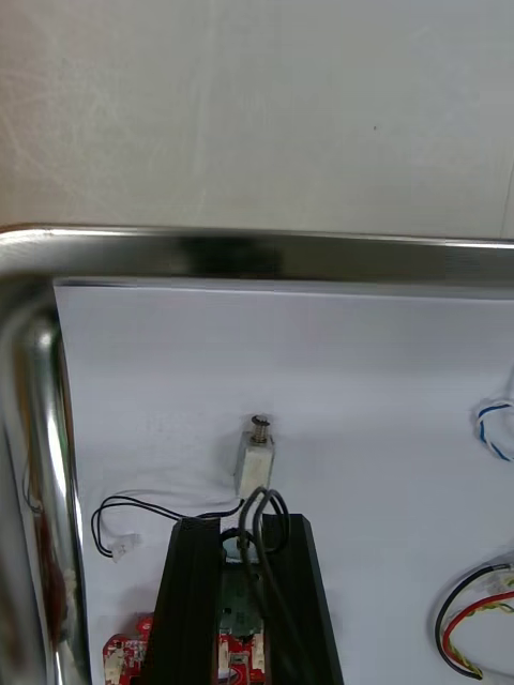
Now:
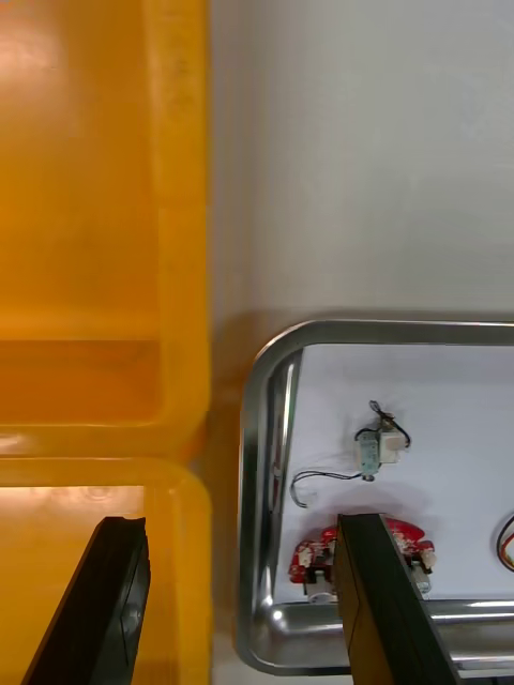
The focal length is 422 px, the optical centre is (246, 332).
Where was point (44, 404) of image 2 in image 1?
out of view
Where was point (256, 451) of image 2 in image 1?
out of view
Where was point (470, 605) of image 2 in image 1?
out of view
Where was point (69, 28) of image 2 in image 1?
out of view
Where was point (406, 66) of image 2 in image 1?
out of view
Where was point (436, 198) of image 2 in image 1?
[260, 39]
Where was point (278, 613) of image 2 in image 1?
out of view
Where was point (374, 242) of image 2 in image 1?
[162, 119]
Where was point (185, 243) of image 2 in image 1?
out of view
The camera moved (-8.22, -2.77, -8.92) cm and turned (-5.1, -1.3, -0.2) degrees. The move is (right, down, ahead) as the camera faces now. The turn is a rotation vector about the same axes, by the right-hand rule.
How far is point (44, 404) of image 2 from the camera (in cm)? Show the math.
In image 1: out of view, so can't triangulate
Depth by eye ~ 16.6 cm
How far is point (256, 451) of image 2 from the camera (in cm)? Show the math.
In image 1: out of view, so can't triangulate
Depth by eye ~ 21.1 cm
